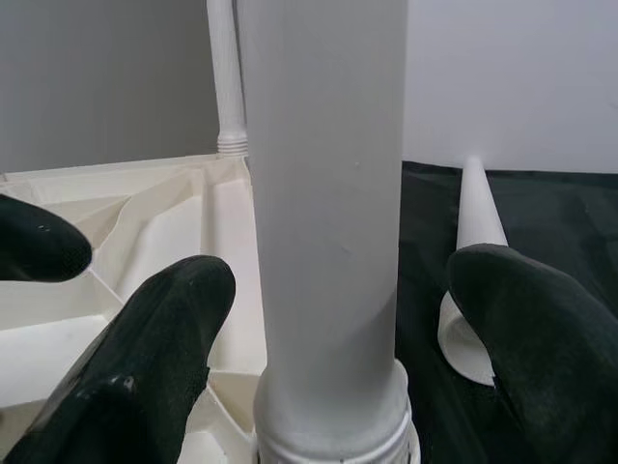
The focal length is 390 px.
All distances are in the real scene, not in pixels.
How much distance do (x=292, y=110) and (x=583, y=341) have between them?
6.2 cm

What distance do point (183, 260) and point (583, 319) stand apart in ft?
0.255

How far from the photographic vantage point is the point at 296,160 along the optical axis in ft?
0.242

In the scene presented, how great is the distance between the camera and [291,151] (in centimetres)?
7.4

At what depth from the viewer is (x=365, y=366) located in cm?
8.7

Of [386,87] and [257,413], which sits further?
[257,413]

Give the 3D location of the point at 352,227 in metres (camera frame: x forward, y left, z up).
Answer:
(0.078, -0.009, 0.000)

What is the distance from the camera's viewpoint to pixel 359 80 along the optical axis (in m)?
0.069

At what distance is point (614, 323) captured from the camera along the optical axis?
0.201 ft

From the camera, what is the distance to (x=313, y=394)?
8.7cm

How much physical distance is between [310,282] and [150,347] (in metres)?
0.032

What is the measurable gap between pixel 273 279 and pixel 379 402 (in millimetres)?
39

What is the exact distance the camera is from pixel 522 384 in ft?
0.229

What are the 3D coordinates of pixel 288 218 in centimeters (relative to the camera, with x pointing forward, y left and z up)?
(7.8, 0.4, 0.2)

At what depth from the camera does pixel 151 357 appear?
61 millimetres

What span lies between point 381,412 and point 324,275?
1.49 inches

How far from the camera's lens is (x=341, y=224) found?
0.252 ft

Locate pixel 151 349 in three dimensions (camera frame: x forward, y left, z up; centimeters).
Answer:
(6.2, 2.5, -1.9)

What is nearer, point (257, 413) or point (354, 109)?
point (354, 109)

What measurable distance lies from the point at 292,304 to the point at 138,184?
0.406 metres
